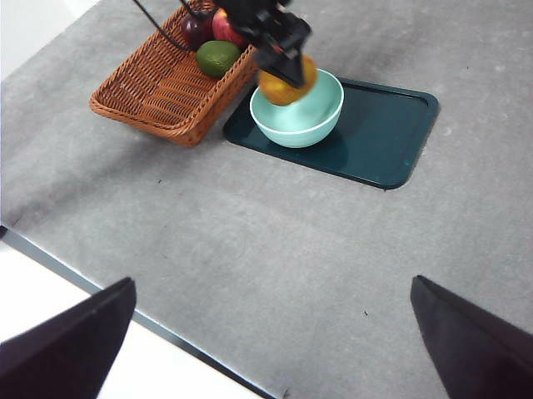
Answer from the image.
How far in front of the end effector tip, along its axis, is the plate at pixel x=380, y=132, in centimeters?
Something like 38.5 cm.
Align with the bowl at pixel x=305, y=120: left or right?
Right, I think.
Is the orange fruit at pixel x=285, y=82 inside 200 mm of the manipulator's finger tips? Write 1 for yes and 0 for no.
0
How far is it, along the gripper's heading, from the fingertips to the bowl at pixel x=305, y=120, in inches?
It's 16.4 in.
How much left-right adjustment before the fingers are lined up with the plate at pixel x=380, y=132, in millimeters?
That's 139 mm right.
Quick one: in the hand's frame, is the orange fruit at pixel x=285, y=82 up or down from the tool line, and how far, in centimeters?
Go 4.0 cm up.
